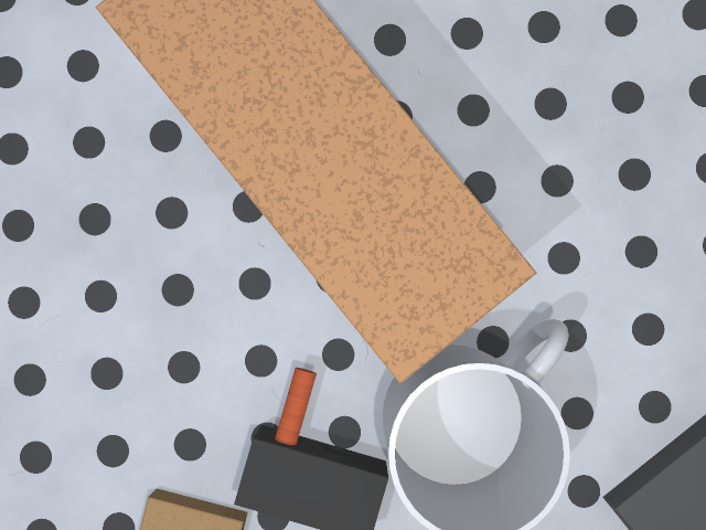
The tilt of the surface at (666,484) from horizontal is 0 deg.
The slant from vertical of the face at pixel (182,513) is 89 deg.
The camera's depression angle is 89 deg.
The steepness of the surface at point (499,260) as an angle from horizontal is 0 deg.
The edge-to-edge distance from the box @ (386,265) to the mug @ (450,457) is 1.2 cm.
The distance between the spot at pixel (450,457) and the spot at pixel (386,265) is 19.8 cm.
